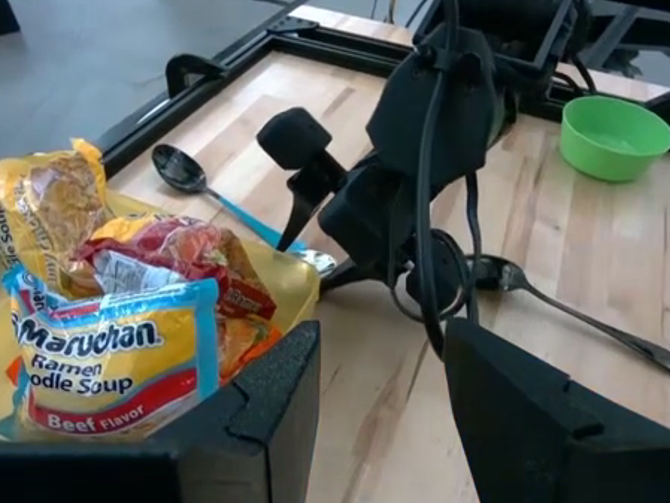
camera to the surface at x=208, y=275 distance pls
Answer in a sentence.
The camera sees the surface at x=208, y=275 at a depth of 27.5 centimetres.

camera to the yellow bin seen at x=291, y=284 distance pls
Answer in a sentence.
The camera sees the yellow bin seen at x=291, y=284 at a depth of 36.0 centimetres.

camera to the surface at x=603, y=127 distance pls
Answer in a sentence.
The camera sees the surface at x=603, y=127 at a depth of 57.9 centimetres.

camera to the surface at x=196, y=124 distance pls
Answer in a sentence.
The camera sees the surface at x=196, y=124 at a depth of 57.8 centimetres.

camera to the surface at x=358, y=467 distance pls
Answer in a sentence.
The camera sees the surface at x=358, y=467 at a depth of 31.3 centimetres.

